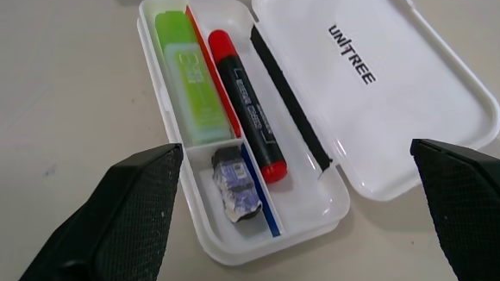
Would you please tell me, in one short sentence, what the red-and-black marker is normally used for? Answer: It is normally used for writing or drawing.
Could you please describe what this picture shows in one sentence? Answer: An open white case labelled "UNITREE" lies on a pale surface between two black gripper fingers, holding a red-and-black marker, a light green highlighter-like item and a small worn block in a paper-like sleeve.
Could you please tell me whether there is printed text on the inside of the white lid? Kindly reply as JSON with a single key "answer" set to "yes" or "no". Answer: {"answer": "yes"}
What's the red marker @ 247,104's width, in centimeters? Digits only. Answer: 1.7
